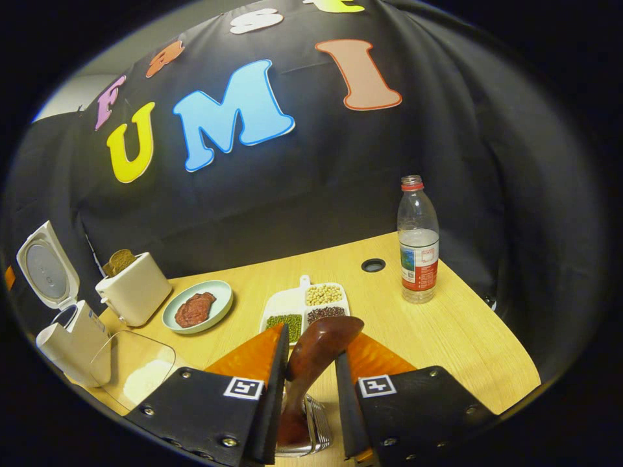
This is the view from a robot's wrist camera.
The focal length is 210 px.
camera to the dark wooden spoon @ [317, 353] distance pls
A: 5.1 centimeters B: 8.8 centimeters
B
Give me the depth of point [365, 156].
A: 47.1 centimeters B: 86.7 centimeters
A
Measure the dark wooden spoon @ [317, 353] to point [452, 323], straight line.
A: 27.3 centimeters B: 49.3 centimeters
A
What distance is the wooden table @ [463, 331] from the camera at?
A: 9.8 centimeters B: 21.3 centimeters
B
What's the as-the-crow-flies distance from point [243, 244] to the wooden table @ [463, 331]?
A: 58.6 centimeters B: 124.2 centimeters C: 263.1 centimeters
A
